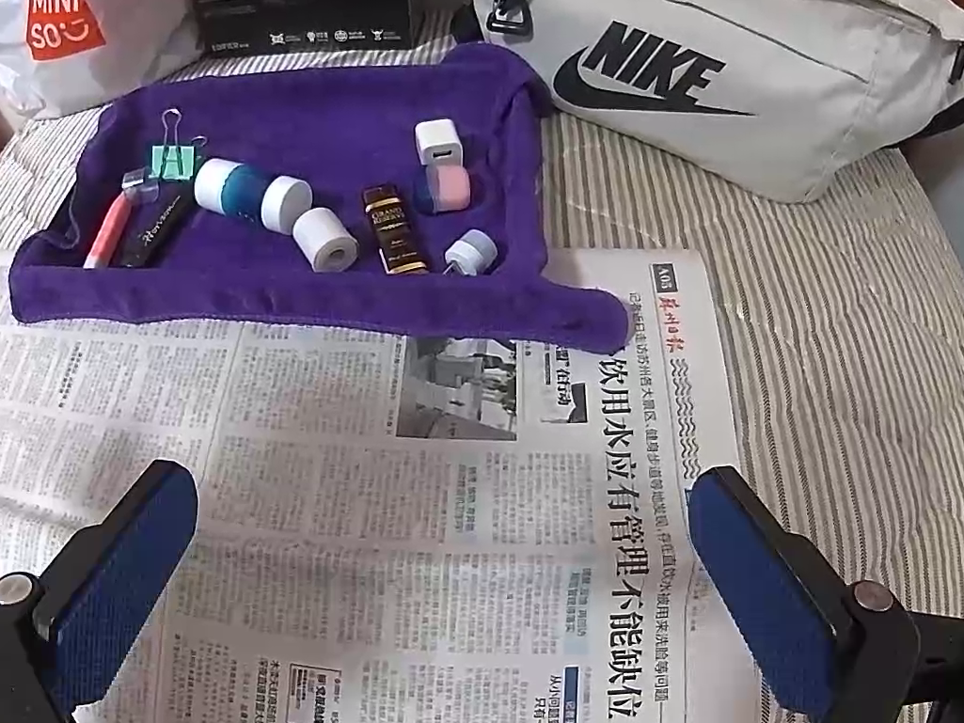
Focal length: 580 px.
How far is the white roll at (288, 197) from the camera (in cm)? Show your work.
Actual size ≈ 3.5 cm
Endpoints: (277, 232), (295, 178)
Size in pixels = sqrt((295 - 277)^2 + (232 - 178)^2) = 57 px
Distance from the camera = focal length * actual size / size in pixels = 580 * 3.5 / 57 = 35.6 cm
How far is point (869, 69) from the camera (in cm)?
27.3
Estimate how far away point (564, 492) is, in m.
0.26
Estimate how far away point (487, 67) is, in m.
0.41
